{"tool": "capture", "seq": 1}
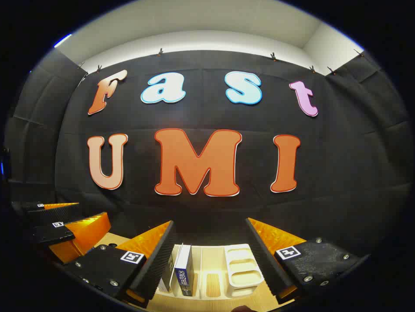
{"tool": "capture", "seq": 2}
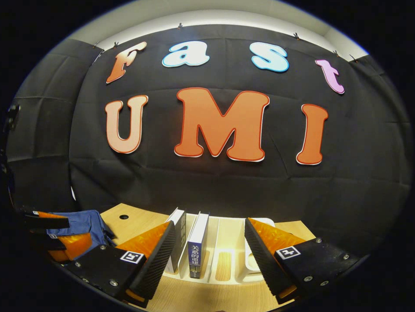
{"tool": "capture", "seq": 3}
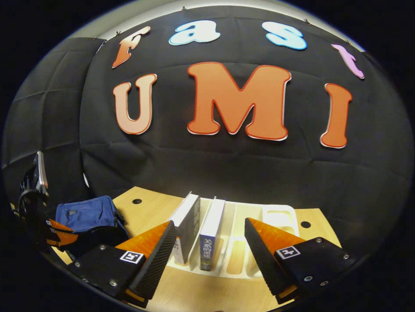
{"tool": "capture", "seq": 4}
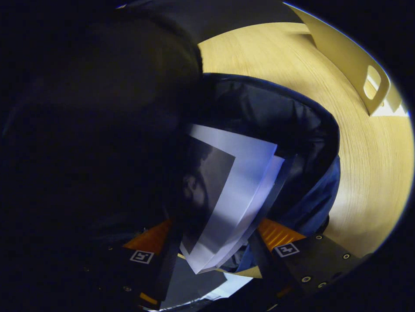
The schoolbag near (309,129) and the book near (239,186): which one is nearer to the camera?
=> the book
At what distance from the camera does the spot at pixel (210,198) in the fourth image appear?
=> 4 inches
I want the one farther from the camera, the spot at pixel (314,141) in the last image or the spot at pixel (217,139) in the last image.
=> the spot at pixel (314,141) in the last image
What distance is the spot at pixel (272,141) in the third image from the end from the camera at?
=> 19 inches
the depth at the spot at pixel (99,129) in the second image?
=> 22 inches
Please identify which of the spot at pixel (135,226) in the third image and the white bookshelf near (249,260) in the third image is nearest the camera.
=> the white bookshelf near (249,260) in the third image
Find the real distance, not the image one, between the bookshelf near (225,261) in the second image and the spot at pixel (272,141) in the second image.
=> 21 inches
